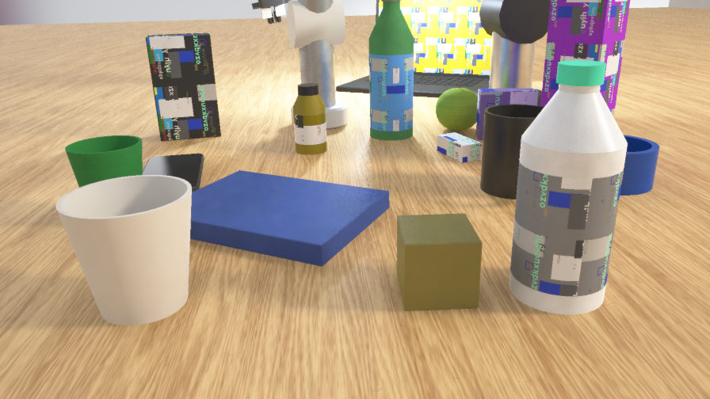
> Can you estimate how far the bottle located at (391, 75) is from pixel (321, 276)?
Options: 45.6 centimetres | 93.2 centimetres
45.6 centimetres
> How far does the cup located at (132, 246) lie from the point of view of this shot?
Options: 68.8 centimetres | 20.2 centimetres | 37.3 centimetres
37.3 centimetres
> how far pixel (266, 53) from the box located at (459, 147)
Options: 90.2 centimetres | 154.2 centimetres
154.2 centimetres
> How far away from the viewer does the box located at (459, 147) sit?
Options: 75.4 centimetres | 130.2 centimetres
75.4 centimetres
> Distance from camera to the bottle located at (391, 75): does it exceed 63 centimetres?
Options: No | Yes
Yes
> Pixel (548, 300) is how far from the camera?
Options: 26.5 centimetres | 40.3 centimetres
40.3 centimetres
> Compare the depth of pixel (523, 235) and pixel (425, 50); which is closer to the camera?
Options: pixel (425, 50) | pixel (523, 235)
pixel (523, 235)
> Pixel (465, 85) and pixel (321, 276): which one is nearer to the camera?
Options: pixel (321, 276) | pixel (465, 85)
pixel (321, 276)
